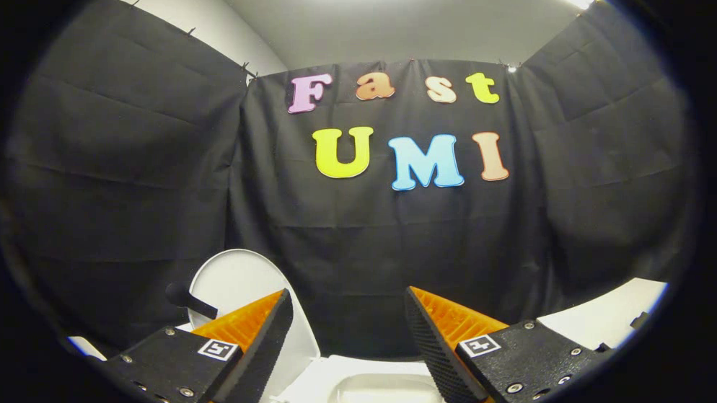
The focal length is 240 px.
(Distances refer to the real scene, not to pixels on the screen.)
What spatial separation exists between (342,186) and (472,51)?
2.182m

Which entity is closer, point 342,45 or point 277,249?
point 277,249

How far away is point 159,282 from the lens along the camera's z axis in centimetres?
71.4

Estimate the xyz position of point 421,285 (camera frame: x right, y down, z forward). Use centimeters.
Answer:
(31.1, 47.0, 106.5)

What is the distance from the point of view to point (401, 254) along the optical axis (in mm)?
1084

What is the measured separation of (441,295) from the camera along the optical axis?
105.5 cm

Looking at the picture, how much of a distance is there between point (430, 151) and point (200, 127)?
1196 millimetres

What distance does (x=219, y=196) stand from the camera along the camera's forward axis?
109.7 centimetres

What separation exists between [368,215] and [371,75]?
36.79 inches

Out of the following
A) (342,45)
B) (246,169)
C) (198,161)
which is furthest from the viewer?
(342,45)

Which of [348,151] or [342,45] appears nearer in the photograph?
[348,151]

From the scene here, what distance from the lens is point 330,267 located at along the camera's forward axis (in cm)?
110.0

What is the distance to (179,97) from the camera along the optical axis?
80.9 centimetres

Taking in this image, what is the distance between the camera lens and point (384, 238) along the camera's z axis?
3.596 feet

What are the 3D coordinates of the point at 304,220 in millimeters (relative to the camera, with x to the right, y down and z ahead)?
(-260, 110, 1125)

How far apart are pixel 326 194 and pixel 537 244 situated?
115.0cm

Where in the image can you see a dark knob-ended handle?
(188, 298)

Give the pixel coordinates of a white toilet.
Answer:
(317, 399)

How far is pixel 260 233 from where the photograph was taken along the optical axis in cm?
114.7

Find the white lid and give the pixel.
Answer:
[231,283]
